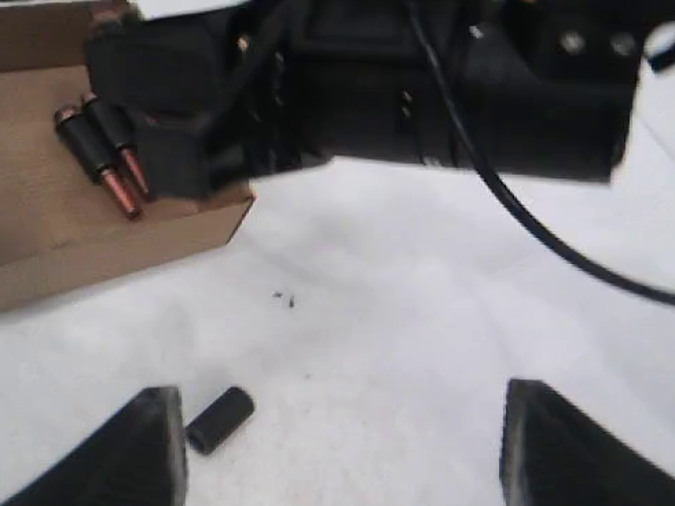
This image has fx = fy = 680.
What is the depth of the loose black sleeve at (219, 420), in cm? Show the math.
Physical size ≈ 1.7 cm
Edges: (207, 406), (231, 433)
Size in pixels = √((231 − 207)² + (433 − 406)²) = 36 px
Distance from the camera = focal length × physical size / size in pixels = 680 × 1.7 / 36 = 32.1 cm
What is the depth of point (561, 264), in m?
0.52
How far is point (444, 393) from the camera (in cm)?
41.0
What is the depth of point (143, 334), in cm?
34.7
